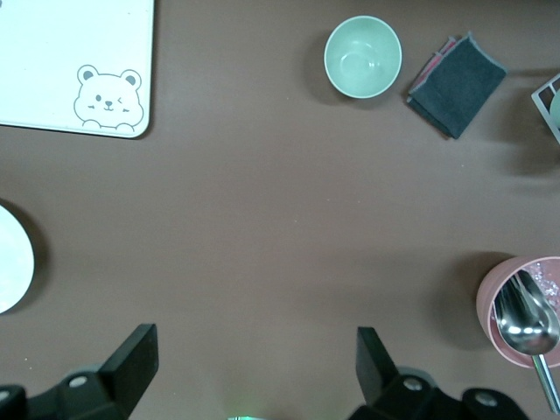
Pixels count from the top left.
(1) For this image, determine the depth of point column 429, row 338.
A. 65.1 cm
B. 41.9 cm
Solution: A.
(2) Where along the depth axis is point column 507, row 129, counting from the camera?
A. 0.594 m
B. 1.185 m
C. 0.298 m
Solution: A.
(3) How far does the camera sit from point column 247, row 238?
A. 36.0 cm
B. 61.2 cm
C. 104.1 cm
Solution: B.
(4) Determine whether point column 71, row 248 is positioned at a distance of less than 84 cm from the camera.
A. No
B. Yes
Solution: B.
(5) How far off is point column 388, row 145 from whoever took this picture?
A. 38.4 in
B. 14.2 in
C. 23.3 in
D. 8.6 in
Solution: C.
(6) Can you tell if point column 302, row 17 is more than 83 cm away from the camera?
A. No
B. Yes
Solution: A.
